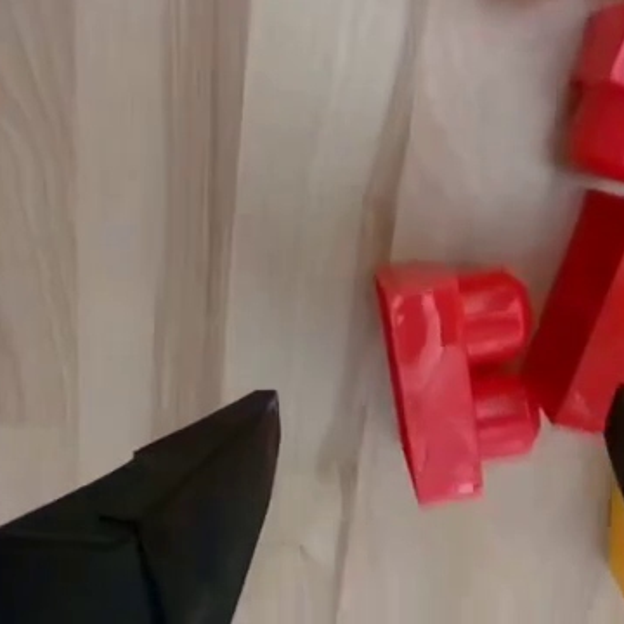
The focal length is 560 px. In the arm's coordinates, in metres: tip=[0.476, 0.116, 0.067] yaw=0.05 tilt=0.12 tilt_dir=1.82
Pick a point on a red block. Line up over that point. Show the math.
Red block: at (455, 377)
Spot straight below the gripper: (436, 350)
Error right in the image: about 0.005 m
Error up in the image: about -0.008 m
Image right, in the arm's axes = (cos(yaw), sin(yaw)) = (cos(0.05), sin(0.05)) = (0.999, 0.050)
Image up, in the arm's axes = (-sin(yaw), cos(yaw)) = (-0.050, 0.999)
Move = error right * image right + error up * image up = 0.005 * (0.999, 0.050) + (-0.008) * (-0.050, 0.999) = (0.005, -0.008) m
Target = tip + move = (0.476, 0.116) + (0.005, -0.008) = (0.481, 0.108) m
Distance to move = sqrt(0.005^2 + (-0.008)^2) = 0.009 m
Already lined up (within 0.02 m)? 0.009 < 0.02, so yes
